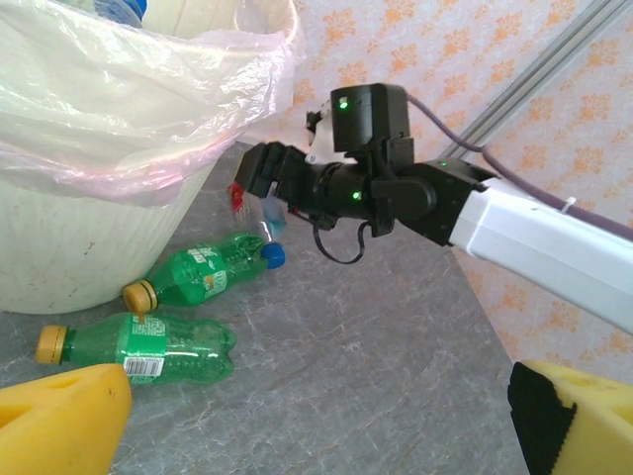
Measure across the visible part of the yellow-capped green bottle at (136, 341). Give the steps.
Real size ≈ 5.5 cm
Opposite edges: (133, 383), (138, 317)
Apparent size = √((138 - 133)² + (383 - 317)²) = 66 px
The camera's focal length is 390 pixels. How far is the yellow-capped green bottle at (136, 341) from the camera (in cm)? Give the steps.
Distance = focal length × real size / apparent size = 390 × 5.5 / 66 = 32.5 cm
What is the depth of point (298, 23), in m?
0.268
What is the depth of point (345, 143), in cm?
36.3
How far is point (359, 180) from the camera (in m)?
0.363
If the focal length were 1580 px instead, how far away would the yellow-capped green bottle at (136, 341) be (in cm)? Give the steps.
Distance = focal length × real size / apparent size = 1580 × 5.5 / 66 = 131.7 cm
